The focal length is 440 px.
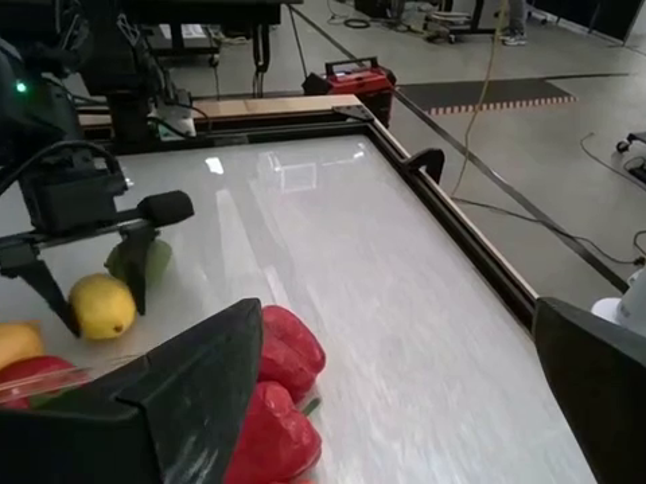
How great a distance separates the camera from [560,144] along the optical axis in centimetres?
310.2

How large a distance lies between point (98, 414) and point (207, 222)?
52.9cm

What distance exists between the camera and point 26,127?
31.3 cm

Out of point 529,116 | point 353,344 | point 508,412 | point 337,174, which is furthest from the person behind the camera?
point 529,116

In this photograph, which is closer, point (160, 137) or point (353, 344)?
point (353, 344)

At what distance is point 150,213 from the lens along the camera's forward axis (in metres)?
0.408

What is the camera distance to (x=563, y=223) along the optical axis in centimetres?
227.6

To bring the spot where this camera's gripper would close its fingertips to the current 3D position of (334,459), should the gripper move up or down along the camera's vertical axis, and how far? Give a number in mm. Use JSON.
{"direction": "down", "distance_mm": 150}

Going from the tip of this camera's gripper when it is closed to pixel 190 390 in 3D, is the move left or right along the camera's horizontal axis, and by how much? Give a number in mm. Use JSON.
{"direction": "left", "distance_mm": 40}

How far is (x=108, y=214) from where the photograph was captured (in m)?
0.365

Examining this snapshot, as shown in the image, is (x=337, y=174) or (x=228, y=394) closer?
(x=228, y=394)

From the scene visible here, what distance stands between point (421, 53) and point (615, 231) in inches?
124.31

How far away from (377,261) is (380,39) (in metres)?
5.044

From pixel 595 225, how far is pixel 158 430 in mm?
2701

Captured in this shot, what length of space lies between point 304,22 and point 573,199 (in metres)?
3.792

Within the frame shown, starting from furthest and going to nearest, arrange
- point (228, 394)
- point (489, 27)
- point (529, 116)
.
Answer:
point (489, 27) → point (529, 116) → point (228, 394)

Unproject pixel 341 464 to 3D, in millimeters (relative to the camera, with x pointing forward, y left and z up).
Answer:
(337, -14, -172)

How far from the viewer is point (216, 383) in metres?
0.082

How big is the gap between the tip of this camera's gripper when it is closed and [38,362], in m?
0.315

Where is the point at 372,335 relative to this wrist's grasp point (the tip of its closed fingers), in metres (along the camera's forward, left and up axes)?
(0.331, -0.031, -0.075)

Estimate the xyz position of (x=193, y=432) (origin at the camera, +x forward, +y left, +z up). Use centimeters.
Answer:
(7.5, 2.2, -3.2)

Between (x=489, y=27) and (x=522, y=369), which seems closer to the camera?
(x=522, y=369)

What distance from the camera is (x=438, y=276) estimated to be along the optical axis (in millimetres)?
514

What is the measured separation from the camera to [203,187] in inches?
25.11

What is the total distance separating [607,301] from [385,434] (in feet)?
5.888

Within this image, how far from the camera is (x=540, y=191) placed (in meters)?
2.537

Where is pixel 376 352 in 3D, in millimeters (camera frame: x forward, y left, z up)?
(422, -52, -108)
